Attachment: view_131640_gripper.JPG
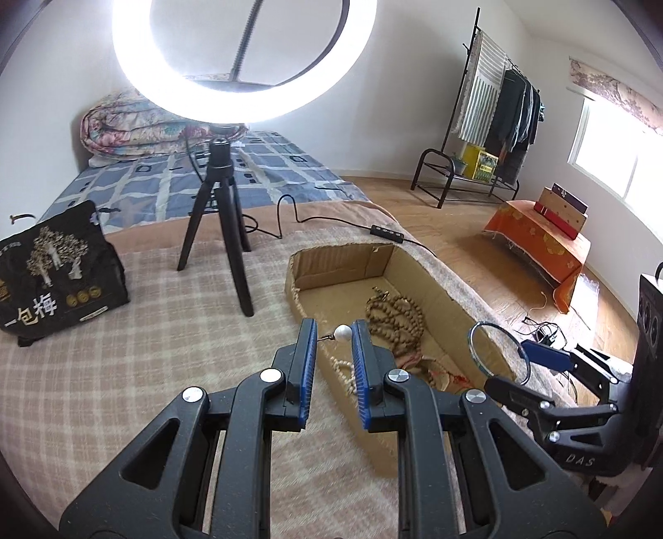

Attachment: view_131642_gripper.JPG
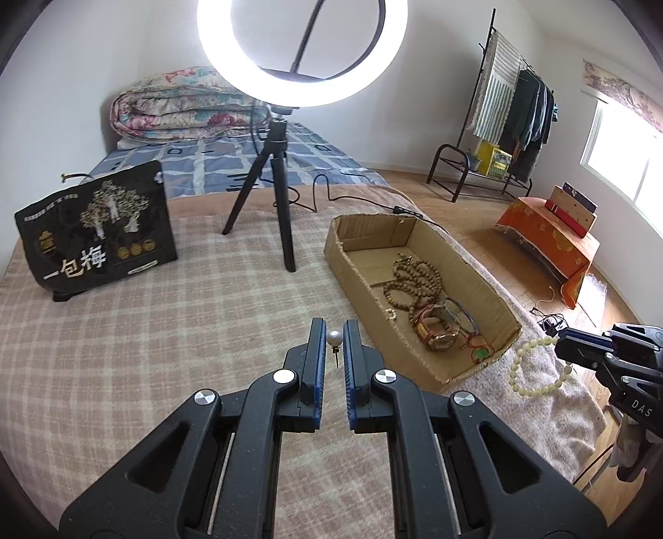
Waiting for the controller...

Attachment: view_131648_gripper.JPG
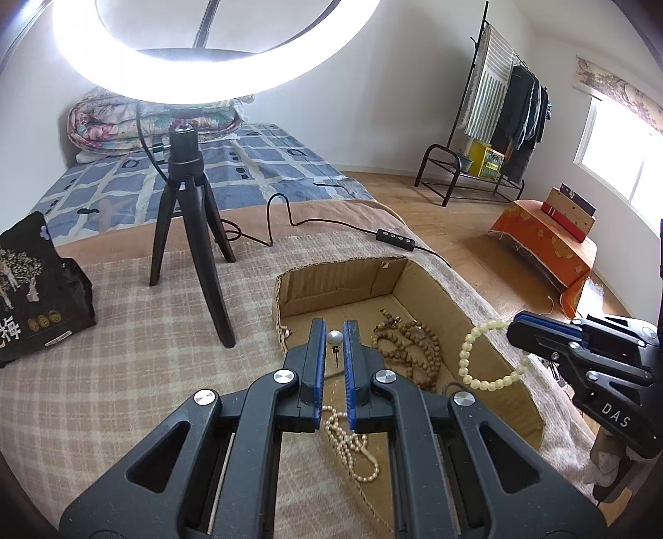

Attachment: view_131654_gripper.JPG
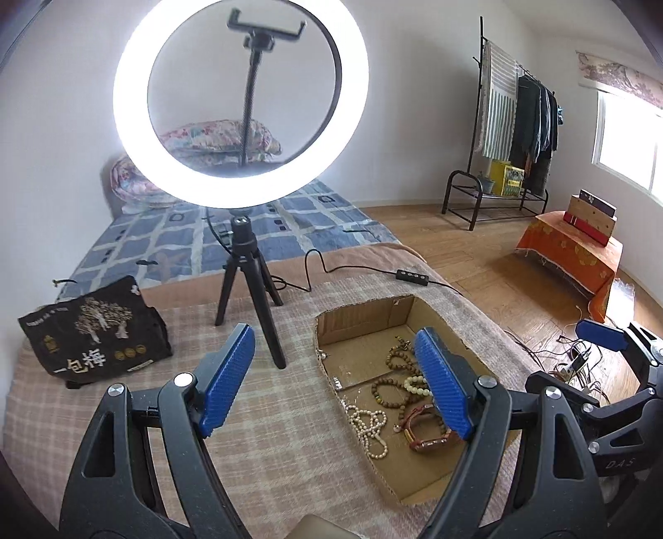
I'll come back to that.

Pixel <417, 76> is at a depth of 1435 mm.
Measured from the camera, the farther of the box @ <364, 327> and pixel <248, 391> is the box @ <364, 327>.
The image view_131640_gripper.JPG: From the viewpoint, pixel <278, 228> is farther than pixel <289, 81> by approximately 251 mm.
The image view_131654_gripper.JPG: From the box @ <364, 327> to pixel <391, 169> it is 1673 mm.
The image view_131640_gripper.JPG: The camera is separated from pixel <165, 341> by 232 mm.
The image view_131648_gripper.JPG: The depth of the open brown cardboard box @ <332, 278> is 264 mm.
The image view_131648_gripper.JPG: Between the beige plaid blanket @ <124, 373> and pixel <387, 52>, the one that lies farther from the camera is pixel <387, 52>.
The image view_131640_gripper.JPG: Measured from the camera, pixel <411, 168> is 2090 mm away.
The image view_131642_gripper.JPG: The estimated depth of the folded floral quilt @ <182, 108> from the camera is 748 mm.
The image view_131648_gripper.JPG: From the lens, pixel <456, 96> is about 1677 mm away.
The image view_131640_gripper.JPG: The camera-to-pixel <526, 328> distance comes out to 856 mm.
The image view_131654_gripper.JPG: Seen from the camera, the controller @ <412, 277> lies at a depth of 508 mm.
